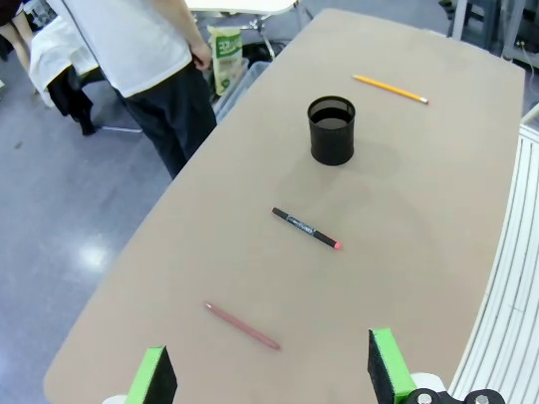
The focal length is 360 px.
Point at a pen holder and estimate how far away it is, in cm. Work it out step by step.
Pixel: (330, 113)
Endpoints: (310, 130), (353, 130)
Size in the image = 353 − 310 = 43 px
True size ≈ 7.3 cm
Distance = focal length × true size / size in the image = 360 × 7.3 / 43 = 61.1 cm
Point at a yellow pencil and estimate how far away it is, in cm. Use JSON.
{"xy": [357, 77], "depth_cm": 74.3}
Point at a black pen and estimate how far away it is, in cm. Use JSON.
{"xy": [277, 211], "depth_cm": 62.3}
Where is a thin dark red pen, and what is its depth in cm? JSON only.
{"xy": [221, 313], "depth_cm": 56.6}
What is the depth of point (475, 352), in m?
0.582
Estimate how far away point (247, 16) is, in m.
2.534
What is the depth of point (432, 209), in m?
0.582
